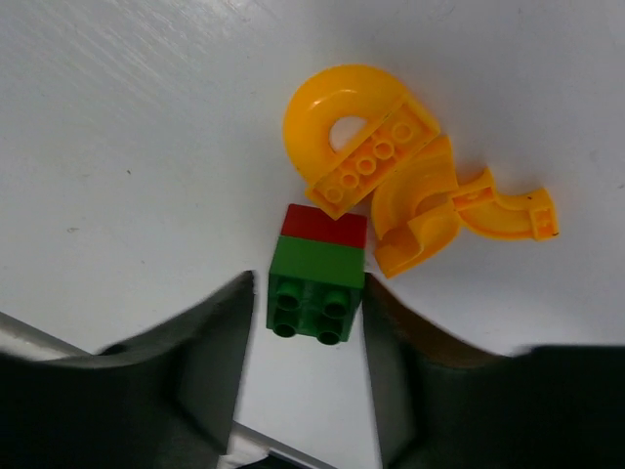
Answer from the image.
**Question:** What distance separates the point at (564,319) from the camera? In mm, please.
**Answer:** ~177 millimeters.

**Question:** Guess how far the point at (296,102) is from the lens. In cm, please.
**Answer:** ~12.3 centimeters.

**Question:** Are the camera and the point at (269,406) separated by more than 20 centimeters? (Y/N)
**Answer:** Y.

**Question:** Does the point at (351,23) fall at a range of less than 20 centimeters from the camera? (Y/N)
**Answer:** Y.

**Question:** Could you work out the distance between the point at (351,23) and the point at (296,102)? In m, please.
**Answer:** ~0.028 meters.

